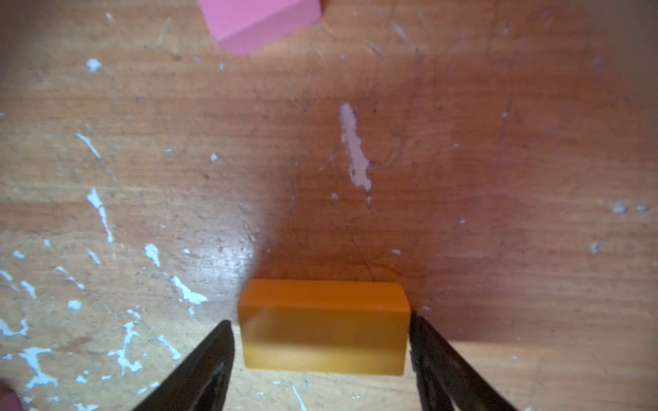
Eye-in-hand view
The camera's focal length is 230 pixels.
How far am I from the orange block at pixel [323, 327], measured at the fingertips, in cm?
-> 1.5 cm
